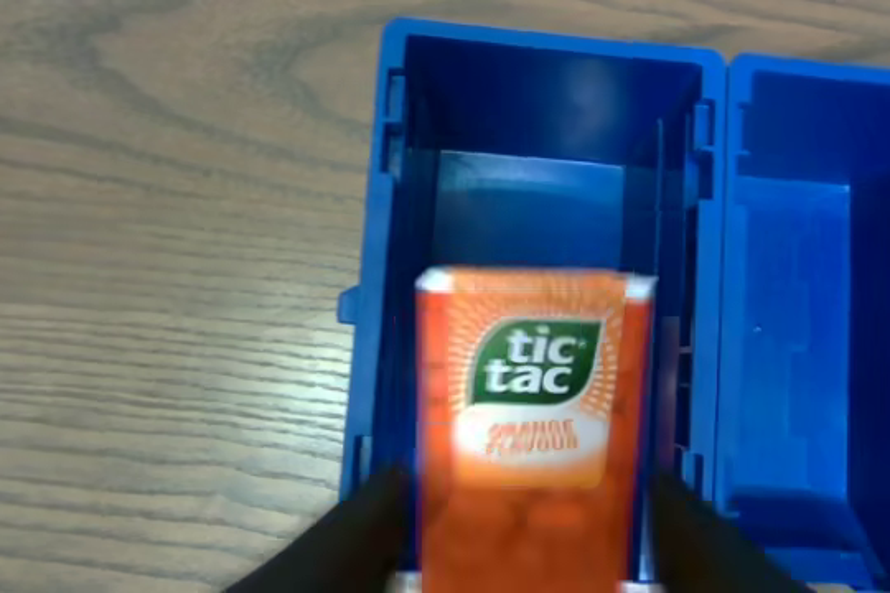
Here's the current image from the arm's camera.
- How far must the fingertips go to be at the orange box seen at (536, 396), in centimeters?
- 2.4 cm.
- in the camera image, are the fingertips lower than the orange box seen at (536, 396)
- Yes.
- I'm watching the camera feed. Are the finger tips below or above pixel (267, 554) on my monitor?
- Above.
